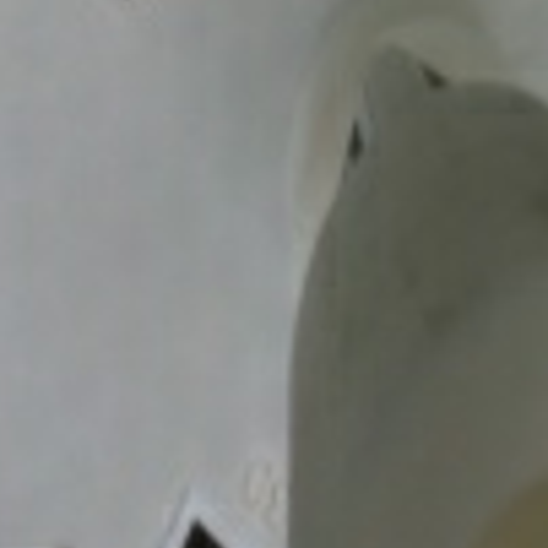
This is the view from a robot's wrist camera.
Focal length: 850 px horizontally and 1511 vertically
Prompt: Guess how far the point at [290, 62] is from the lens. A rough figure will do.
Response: Around 16 cm

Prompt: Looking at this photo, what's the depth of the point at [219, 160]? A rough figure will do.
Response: Around 16 cm

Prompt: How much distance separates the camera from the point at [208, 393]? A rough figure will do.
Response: Around 17 cm

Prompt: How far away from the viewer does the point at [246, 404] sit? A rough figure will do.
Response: Around 17 cm

